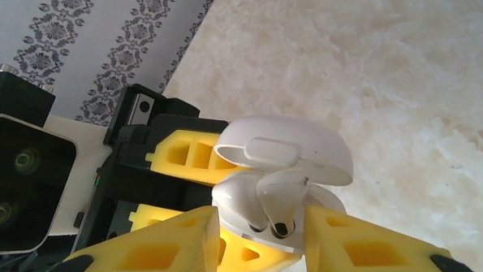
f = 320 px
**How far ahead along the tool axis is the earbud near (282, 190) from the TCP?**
0.6 cm or so.

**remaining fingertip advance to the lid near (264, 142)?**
Roughly 1.7 cm.

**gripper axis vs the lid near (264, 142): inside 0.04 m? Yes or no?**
yes

